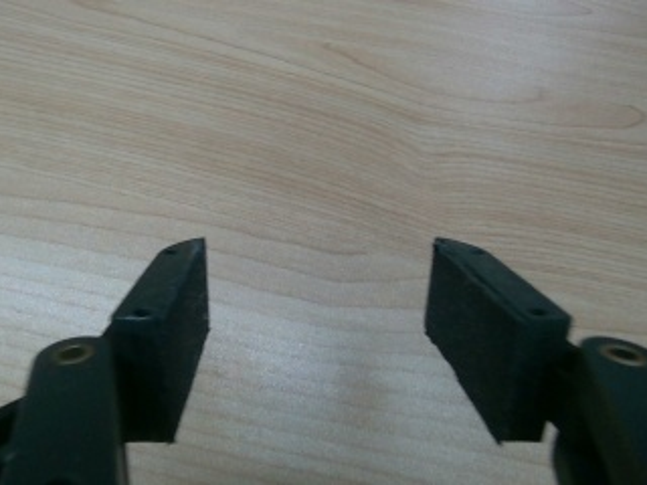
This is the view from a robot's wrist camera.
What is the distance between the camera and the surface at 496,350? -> 3.0 inches
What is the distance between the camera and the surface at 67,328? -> 5.1 inches
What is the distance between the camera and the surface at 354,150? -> 6.8 inches
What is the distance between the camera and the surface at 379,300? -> 5.8 inches
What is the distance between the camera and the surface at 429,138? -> 7.1 inches
